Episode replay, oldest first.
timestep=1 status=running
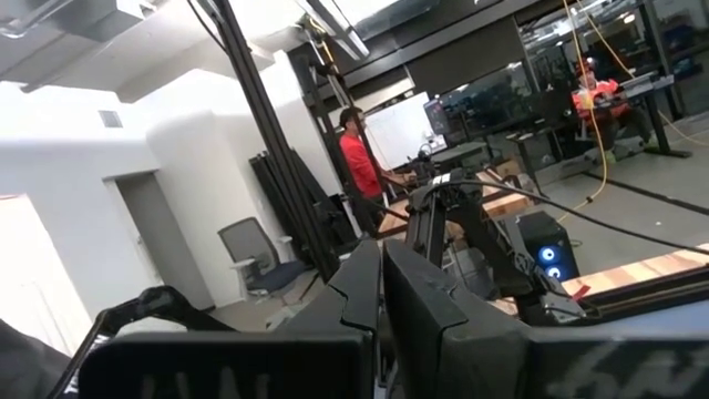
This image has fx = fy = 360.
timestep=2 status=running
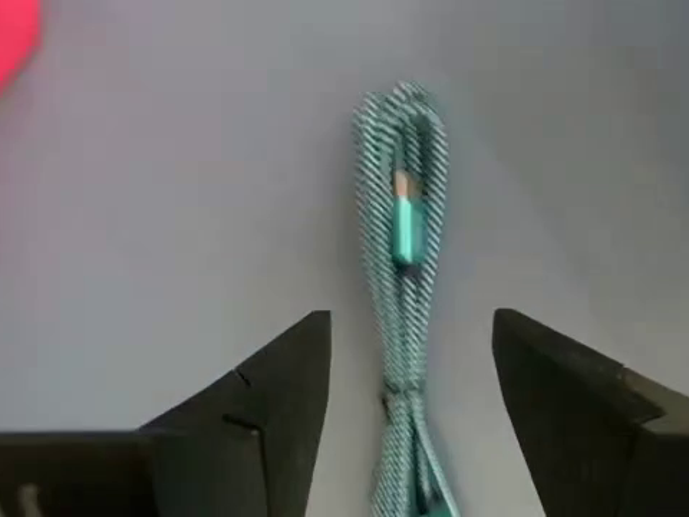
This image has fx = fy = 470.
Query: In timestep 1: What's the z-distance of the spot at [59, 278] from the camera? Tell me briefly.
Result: I'd estimate 10.6 ft.
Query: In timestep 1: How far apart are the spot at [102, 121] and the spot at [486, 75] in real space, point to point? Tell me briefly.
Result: I get 15.1 ft.
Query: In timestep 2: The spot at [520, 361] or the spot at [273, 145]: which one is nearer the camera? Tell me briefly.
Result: The spot at [520, 361] is closer.
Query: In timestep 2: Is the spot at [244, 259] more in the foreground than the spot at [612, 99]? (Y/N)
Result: N.
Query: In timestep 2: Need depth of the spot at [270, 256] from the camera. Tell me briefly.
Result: Its depth is about 0.5 ft.
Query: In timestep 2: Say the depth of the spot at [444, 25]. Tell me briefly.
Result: 0.4 ft from the camera.
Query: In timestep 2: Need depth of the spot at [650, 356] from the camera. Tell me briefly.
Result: The camera is 0.4 ft from the spot at [650, 356].
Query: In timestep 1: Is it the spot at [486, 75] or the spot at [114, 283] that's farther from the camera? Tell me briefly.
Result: The farther one is the spot at [486, 75].
